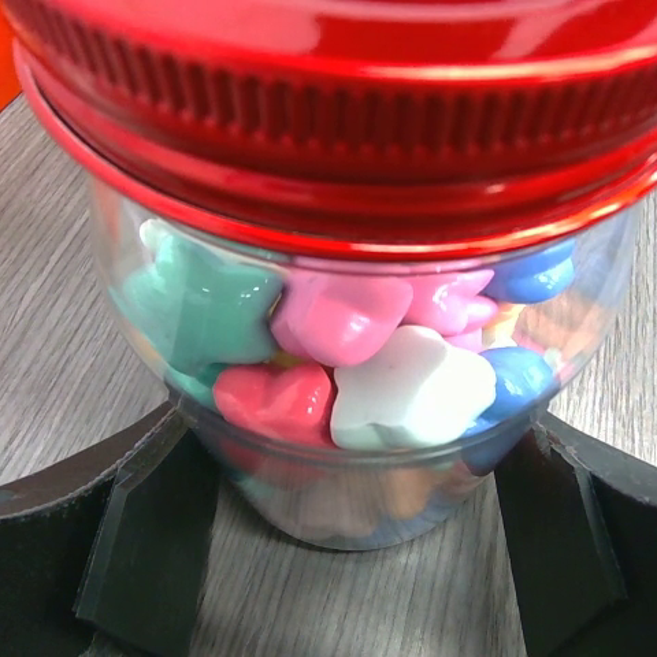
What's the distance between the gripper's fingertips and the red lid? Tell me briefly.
Looks like 11.0 cm.
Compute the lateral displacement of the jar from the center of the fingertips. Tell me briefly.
0.3 cm to the right, approximately.
